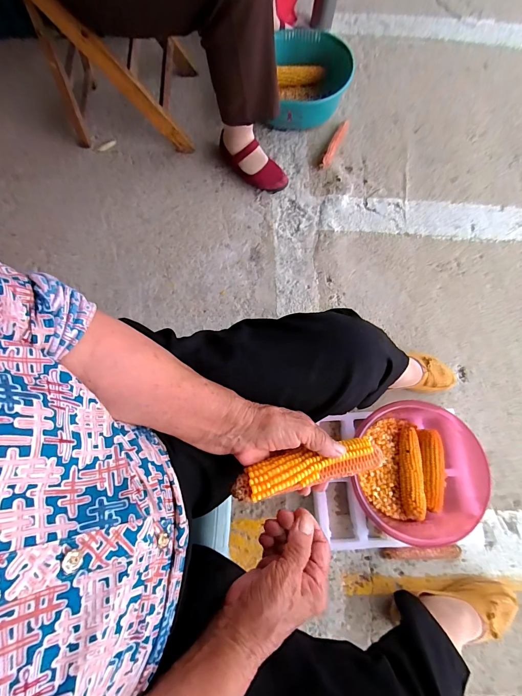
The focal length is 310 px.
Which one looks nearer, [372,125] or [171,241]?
[171,241]

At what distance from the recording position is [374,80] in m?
1.099

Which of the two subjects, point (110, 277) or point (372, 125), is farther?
point (372, 125)

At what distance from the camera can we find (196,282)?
0.850 metres

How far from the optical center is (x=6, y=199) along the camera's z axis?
3.045ft

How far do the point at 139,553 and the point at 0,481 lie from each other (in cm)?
10.4

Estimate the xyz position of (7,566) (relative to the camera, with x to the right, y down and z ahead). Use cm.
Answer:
(-13.3, 11.5, 16.4)

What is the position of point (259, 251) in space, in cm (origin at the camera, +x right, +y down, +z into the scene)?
(-0.4, -27.1, 87.2)

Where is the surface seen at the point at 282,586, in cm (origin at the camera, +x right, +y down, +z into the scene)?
(1.9, 20.4, 26.7)

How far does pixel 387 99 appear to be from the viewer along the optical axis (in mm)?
1049

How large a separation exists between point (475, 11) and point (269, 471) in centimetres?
188.0

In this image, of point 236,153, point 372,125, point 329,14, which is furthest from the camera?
point 329,14

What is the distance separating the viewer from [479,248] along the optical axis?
88.1cm

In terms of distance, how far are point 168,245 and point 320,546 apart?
804mm

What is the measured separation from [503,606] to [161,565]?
70.3 centimetres

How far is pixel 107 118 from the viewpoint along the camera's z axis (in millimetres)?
1021

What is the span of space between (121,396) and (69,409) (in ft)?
0.175

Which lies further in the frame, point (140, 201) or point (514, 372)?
point (140, 201)

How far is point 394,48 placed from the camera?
1.162 m

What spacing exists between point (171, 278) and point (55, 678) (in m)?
0.784

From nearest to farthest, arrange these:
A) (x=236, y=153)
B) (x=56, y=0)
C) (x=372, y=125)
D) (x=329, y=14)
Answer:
(x=56, y=0) < (x=236, y=153) < (x=372, y=125) < (x=329, y=14)

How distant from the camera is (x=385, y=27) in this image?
118.7 cm

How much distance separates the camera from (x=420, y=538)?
572 millimetres
